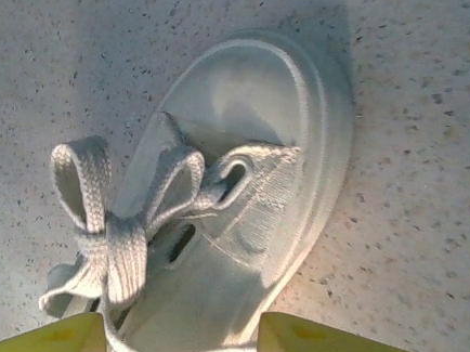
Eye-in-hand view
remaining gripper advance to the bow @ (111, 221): 2.0 inches
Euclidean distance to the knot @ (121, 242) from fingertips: 2.1 inches
